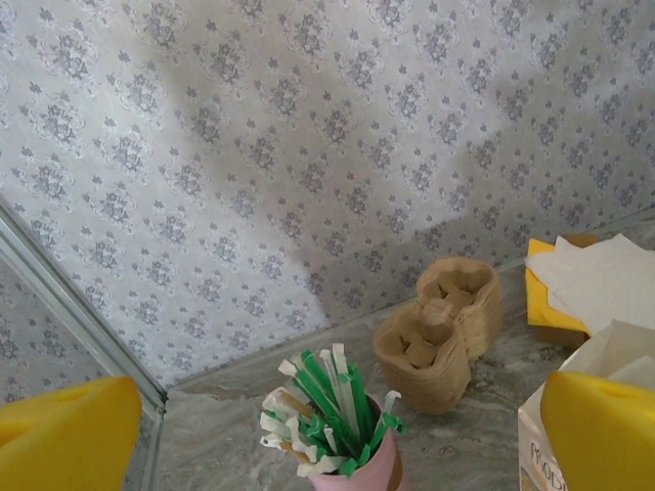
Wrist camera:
Query: Could you figure out which of point (350, 378) and point (330, 129) is farther away?
Result: Between point (350, 378) and point (330, 129), the more distant from the lens is point (330, 129).
Query: Could you figure out which of point (98, 153) and point (136, 474) is farther away?
Result: Between point (98, 153) and point (136, 474), the more distant from the lens is point (136, 474).
Query: Could you figure out which of point (218, 36) and point (435, 72) is farther away?
Result: Between point (218, 36) and point (435, 72), the more distant from the lens is point (435, 72).
Query: If I'm looking through this camera, how far away is point (604, 308)?
Result: The distance between the camera and point (604, 308) comes out to 22.9 inches.
Query: I'd like to know the distance between point (604, 308) and point (330, 129).
Result: Point (604, 308) and point (330, 129) sit about 19.0 inches from each other.
